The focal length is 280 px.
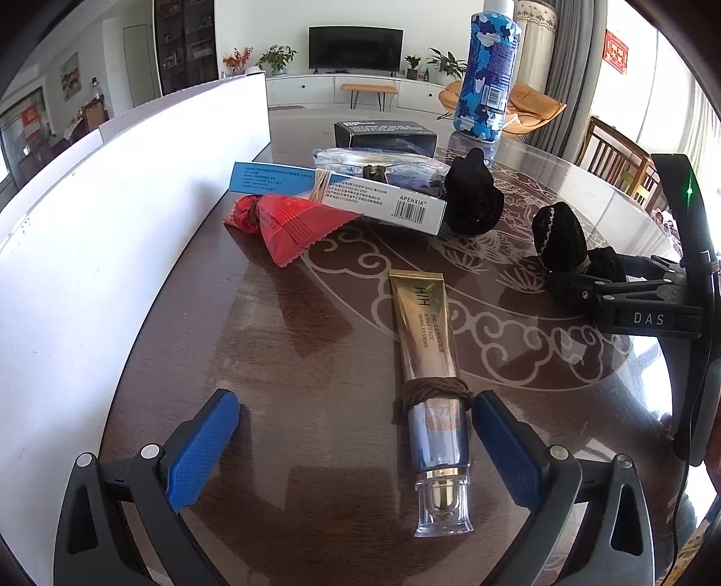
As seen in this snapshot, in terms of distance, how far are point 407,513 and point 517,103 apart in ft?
8.246

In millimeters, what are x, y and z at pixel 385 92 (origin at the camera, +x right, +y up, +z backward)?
(287, 1956, -1875)

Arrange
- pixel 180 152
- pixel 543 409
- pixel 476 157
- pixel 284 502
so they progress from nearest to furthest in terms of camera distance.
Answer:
pixel 284 502 → pixel 543 409 → pixel 180 152 → pixel 476 157

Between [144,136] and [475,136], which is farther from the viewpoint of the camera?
[475,136]

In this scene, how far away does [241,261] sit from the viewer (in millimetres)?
169

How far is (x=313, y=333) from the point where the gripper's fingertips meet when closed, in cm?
3.3

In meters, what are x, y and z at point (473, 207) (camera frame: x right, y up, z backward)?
(0.077, 0.067, -0.156)

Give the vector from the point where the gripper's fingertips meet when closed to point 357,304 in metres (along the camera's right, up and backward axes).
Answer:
(0.002, 0.039, -0.022)

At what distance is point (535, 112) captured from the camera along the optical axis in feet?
4.246

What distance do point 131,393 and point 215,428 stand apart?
0.074 metres

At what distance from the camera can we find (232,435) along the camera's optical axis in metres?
0.107

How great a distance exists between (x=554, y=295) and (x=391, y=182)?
153mm

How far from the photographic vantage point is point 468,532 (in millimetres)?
83

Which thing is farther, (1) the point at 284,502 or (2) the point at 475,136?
(2) the point at 475,136

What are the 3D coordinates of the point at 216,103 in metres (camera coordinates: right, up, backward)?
(-0.115, 0.176, -0.163)

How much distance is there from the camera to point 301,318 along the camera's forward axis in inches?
5.71

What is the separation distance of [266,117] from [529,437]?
388 mm

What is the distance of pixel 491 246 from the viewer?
19.2 centimetres

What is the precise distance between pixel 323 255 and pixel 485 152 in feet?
1.132

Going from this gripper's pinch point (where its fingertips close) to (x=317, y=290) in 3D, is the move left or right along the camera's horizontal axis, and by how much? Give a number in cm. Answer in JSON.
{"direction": "left", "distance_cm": 2.0}

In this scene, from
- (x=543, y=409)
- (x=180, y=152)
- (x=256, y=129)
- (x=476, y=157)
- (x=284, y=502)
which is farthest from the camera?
(x=256, y=129)

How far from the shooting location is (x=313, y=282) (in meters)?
0.160

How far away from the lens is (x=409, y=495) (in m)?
0.095

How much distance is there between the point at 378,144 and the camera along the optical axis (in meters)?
0.247

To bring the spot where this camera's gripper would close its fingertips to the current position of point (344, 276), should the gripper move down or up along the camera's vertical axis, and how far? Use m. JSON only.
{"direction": "up", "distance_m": 0.056}

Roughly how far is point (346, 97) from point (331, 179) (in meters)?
2.754

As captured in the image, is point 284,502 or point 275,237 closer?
point 284,502
